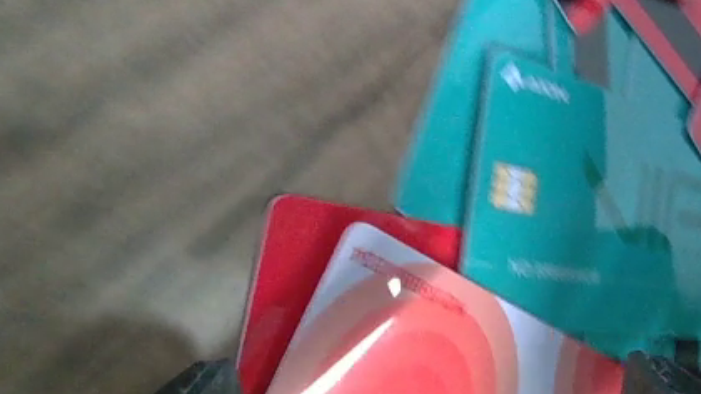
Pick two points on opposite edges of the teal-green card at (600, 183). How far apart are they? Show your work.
True size ≈ 7.3 cm
Endpoints: (583, 337), (619, 19)
Size in pixels = sqrt((619 - 583)^2 + (337 - 19)^2) = 320 px
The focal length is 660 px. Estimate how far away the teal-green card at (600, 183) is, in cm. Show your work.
Distance = focal length * true size / size in pixels = 660 * 7.3 / 320 = 15.1 cm
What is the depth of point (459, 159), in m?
0.125
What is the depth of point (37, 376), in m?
0.083
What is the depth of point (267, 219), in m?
0.102
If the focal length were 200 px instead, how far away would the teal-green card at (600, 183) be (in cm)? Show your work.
Distance = focal length * true size / size in pixels = 200 * 7.3 / 320 = 4.6 cm
